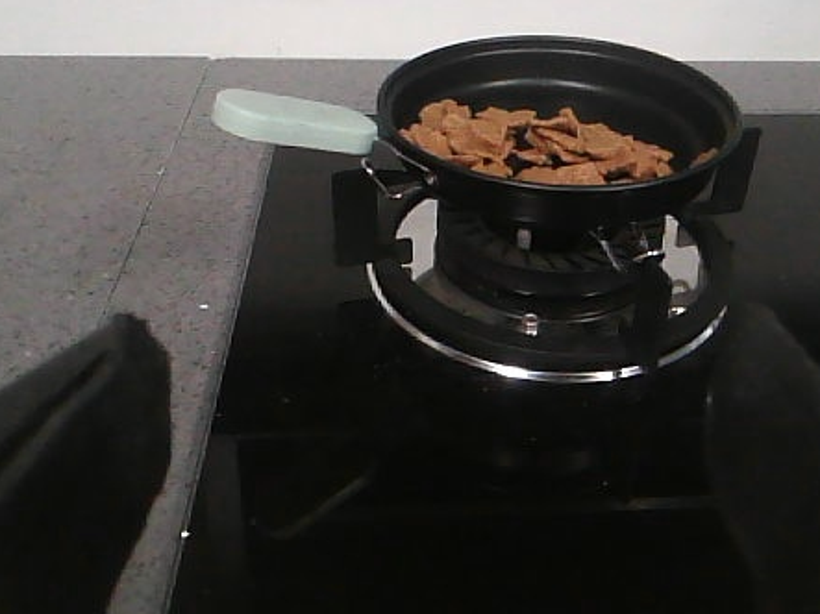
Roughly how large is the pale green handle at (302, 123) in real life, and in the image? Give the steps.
Physical span ≈ 6.3 cm
Endpoints: (214, 109), (377, 136)
Span in pixels = √((377 − 214)² + (136 − 109)²) = 165 px
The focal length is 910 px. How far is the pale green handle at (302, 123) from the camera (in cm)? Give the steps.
Distance = focal length × physical span / span in pixels = 910 × 6.3 / 165 = 34.7 cm
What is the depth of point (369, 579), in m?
0.30
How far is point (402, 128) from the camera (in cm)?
43.3
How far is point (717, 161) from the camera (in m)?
0.37
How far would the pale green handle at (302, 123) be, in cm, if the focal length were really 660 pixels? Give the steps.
Distance = focal length × physical span / span in pixels = 660 × 6.3 / 165 = 25.2 cm
